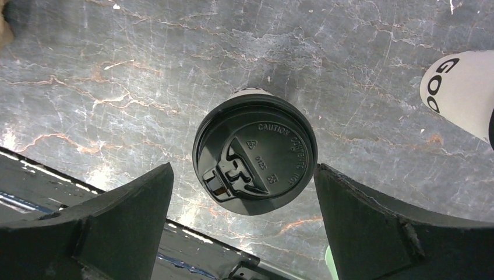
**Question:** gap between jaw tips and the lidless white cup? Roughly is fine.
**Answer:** Roughly 20 cm.

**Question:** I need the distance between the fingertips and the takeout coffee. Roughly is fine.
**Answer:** The gap is 2 cm.

